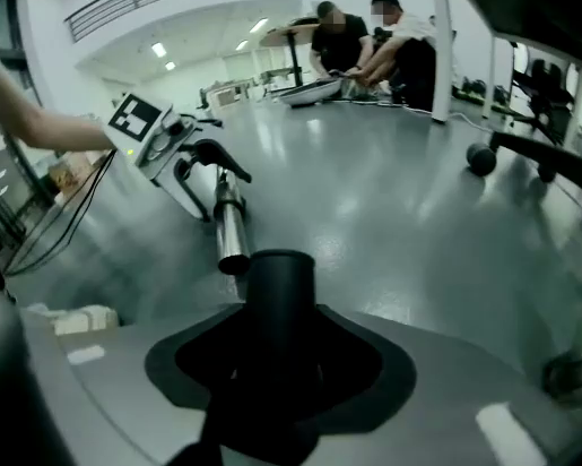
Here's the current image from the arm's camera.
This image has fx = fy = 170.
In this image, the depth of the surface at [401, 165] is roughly 13.6 in.
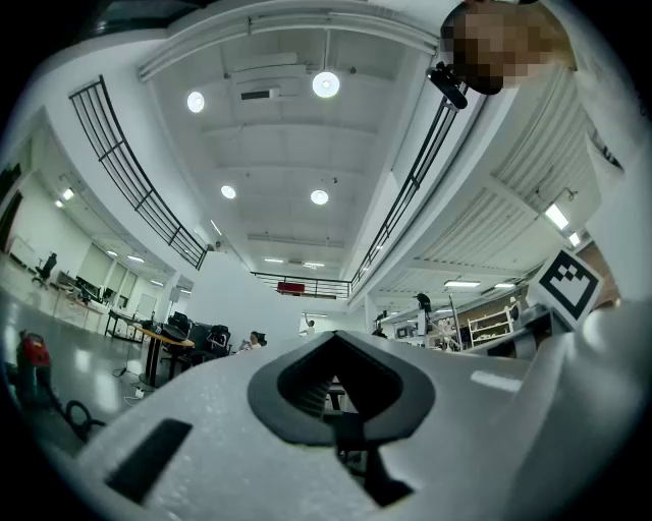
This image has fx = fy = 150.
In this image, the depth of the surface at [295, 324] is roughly 163.8 in.
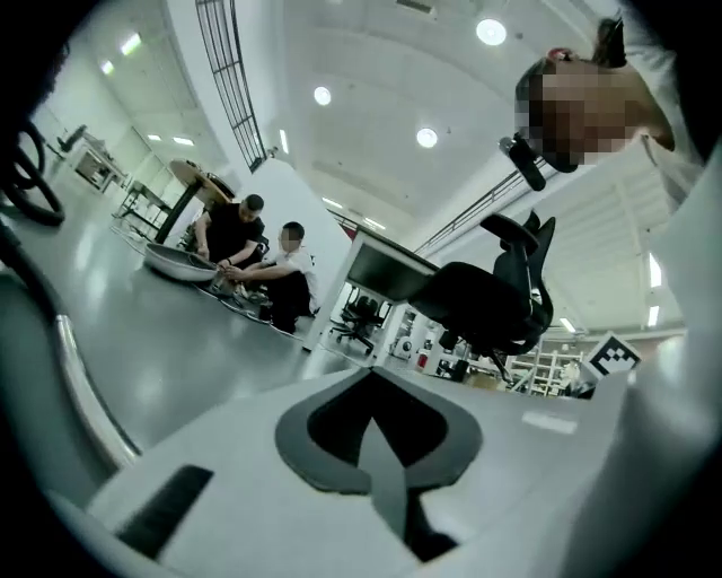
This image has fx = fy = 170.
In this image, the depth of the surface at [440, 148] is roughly 157.8 in.
